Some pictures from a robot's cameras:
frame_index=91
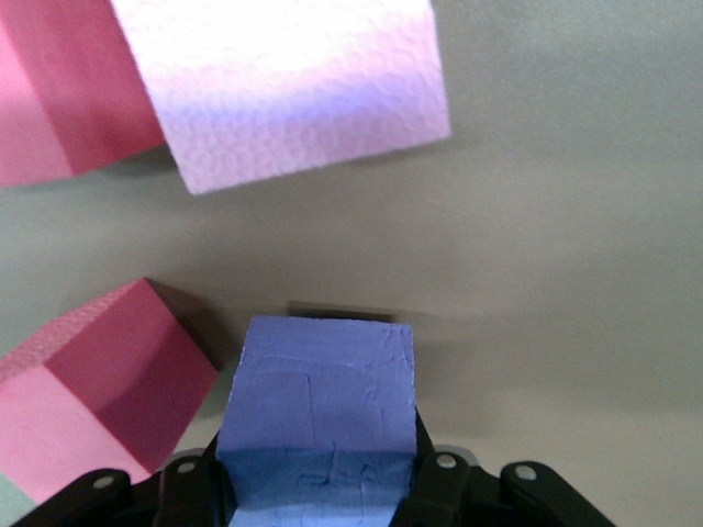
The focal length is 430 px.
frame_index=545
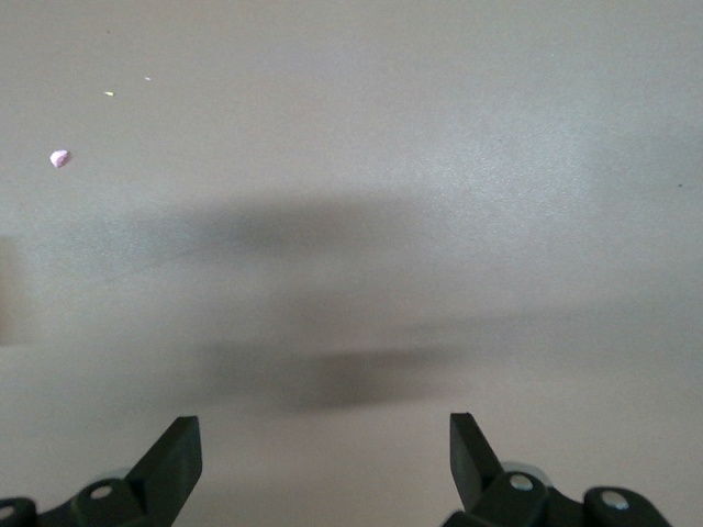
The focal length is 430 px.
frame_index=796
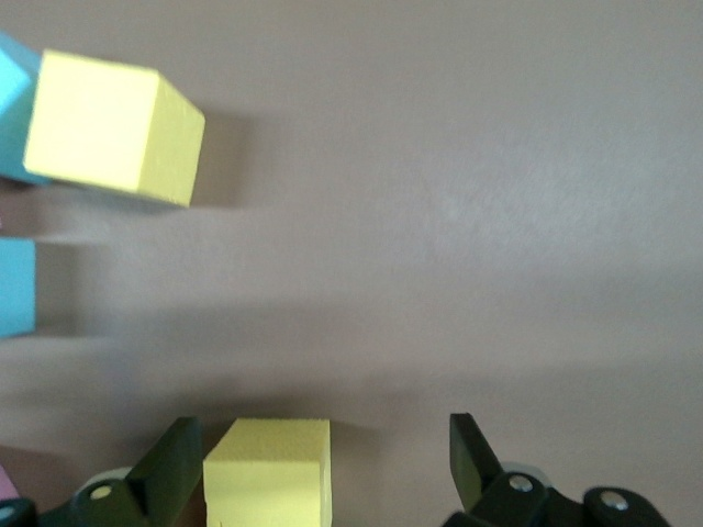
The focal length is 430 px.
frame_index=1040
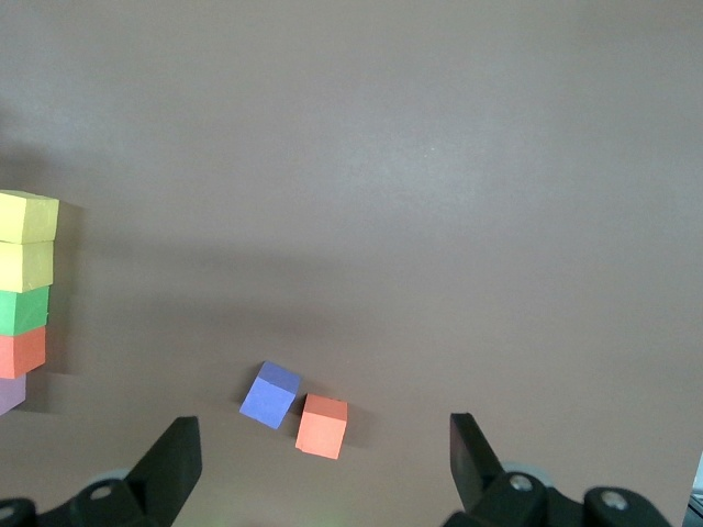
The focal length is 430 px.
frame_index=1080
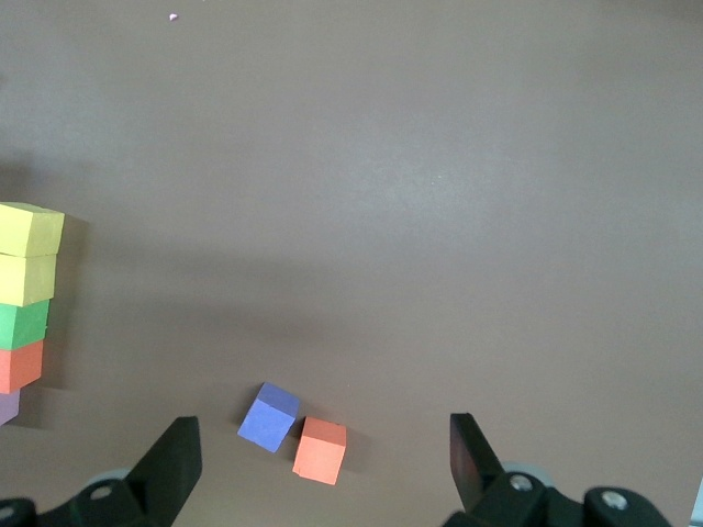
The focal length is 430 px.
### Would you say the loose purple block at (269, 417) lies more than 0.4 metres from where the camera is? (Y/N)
Y.

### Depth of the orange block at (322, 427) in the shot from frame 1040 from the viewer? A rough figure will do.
The depth is 0.59 metres.

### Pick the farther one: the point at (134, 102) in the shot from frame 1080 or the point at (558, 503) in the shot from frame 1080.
My answer is the point at (134, 102) in the shot from frame 1080.

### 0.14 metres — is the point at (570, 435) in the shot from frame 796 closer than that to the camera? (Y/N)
N.

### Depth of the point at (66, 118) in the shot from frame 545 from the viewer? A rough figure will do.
Estimated at 0.23 metres.

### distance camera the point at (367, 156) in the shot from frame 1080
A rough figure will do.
0.59 metres.

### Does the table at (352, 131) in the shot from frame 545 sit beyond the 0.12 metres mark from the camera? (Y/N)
Y.

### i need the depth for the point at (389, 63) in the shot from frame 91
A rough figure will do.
Close to 0.08 metres.

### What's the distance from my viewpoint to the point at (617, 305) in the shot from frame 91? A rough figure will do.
I'd say 0.17 metres.

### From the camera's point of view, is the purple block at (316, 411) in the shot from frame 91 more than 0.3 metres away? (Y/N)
N.

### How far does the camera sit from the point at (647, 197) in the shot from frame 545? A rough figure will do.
Its depth is about 0.21 metres.

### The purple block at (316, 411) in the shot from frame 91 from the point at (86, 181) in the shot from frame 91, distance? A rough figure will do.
About 0.13 metres, straight-line.

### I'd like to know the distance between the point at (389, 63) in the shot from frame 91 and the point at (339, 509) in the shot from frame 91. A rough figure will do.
It's about 0.12 metres.

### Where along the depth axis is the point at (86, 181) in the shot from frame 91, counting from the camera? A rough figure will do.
I'd estimate 0.17 metres.

